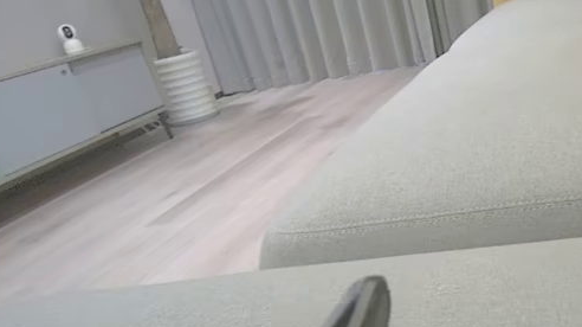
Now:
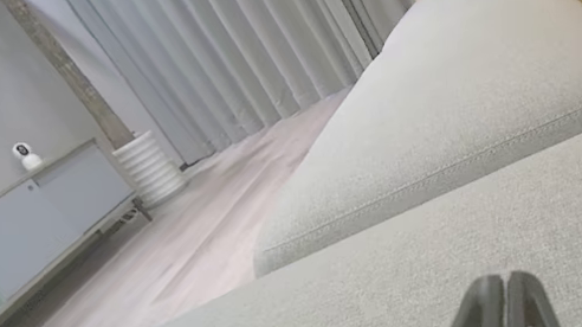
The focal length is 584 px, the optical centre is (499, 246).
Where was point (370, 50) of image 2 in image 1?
[436, 40]
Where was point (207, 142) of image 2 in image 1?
[249, 78]
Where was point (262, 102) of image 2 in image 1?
[314, 56]
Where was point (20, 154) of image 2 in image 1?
[64, 36]
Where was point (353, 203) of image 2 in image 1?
[387, 213]
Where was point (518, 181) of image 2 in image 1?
out of view
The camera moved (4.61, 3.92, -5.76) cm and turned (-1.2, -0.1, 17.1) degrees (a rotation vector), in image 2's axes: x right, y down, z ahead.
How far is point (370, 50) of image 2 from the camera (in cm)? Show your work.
In image 1: (436, 40)
Lens distortion: small
Corrected for the turn = (436, 40) rotated by (1.2, 0.1, -17.1) degrees = (377, 54)
Shift in x = 377 - 370 = 7 px, too small to triangulate
Depth: about 371.5 cm
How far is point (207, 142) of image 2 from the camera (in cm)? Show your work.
In image 1: (249, 78)
Lens distortion: small
Corrected for the turn = (249, 78) rotated by (1.2, 0.1, -17.1) degrees = (209, 146)
Shift in y = 146 - 142 = 4 px, too small to triangulate
Depth: about 401.7 cm
